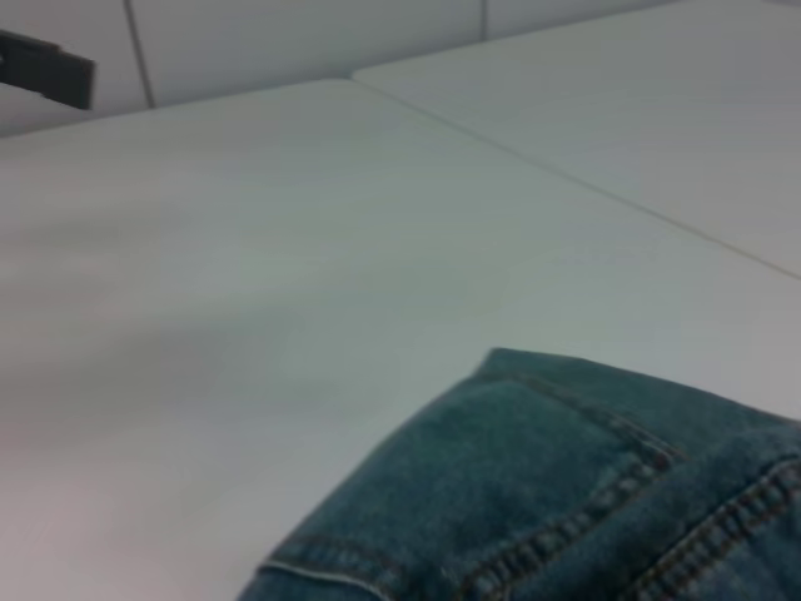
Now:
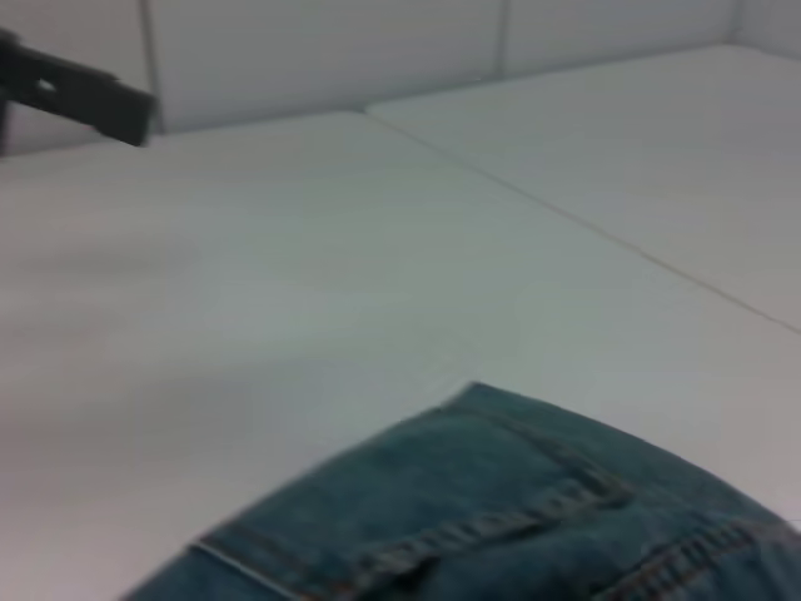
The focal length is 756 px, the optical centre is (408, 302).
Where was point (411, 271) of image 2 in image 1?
[386, 225]
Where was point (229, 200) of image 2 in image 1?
[212, 168]
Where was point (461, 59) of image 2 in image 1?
[445, 21]
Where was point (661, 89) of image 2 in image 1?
[649, 41]
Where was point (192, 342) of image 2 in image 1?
[169, 299]
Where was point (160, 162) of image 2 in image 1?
[147, 135]
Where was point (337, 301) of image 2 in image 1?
[312, 255]
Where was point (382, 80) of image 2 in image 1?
[367, 46]
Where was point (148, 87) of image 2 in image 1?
[133, 62]
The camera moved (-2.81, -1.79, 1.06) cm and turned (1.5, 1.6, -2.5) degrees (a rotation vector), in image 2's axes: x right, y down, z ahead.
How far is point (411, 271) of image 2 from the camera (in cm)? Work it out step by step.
Same point in image 1: (386, 225)
Lens distortion: small
With the camera's turn undone = (386, 225) rotated by (-1.5, -1.6, 2.5) degrees = (368, 244)
Shift in x = 368 - 411 = -43 px
Pixels from centre = 368 - 408 = -40 px
Depth = (focal length * move right - pixels from centre * move ahead) / shift = (756 * (-2.81) - (-40) * 1.06) / (-43) = (-2124.36 - (-42.4)) / (-43) = -2081.96 / (-43) = 48.4 cm
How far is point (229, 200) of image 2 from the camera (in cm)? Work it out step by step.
Same point in image 1: (212, 168)
Lens distortion: small
With the camera's turn undone = (212, 168) rotated by (-1.5, -1.6, 2.5) degrees = (196, 178)
Shift in x = 196 - 229 = -33 px
Pixels from centre = 196 - 408 = -212 px
Depth = (focal length * move right - pixels from centre * move ahead) / shift = (756 * (-2.81) - (-212) * 1.06) / (-33) = (-2124.36 - (-224.72)) / (-33) = -1899.64 / (-33) = 57.6 cm
